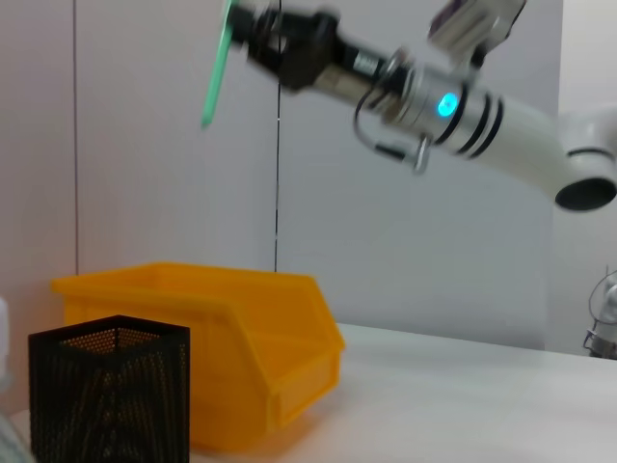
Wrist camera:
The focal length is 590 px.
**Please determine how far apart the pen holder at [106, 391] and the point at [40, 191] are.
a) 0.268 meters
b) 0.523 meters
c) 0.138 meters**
a

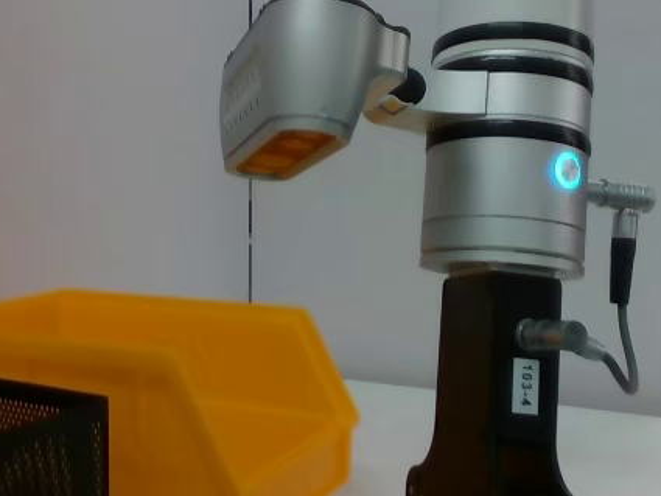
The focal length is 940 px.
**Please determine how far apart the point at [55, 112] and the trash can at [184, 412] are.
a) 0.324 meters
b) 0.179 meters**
a

